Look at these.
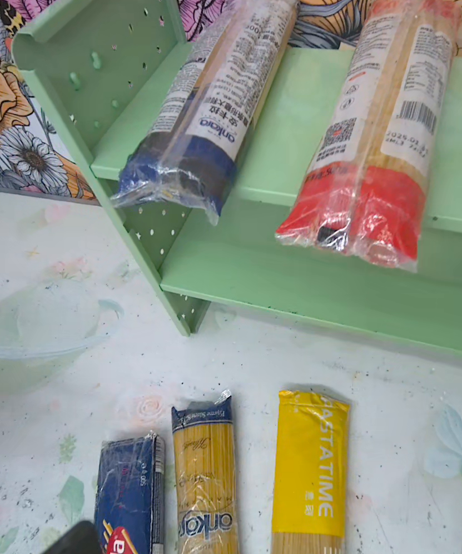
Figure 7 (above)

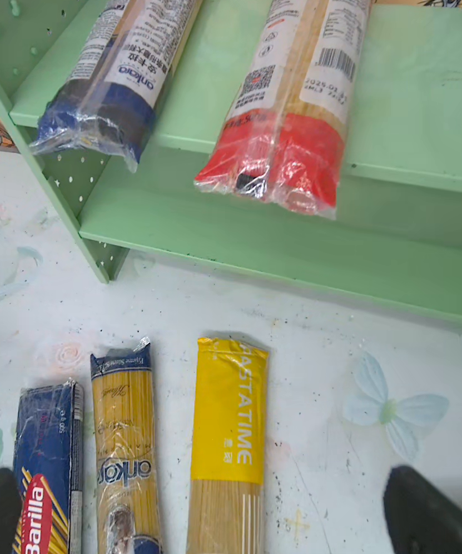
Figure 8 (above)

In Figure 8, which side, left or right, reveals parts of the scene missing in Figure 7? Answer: right
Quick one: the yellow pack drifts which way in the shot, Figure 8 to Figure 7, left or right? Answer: right
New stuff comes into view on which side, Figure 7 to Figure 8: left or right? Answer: right
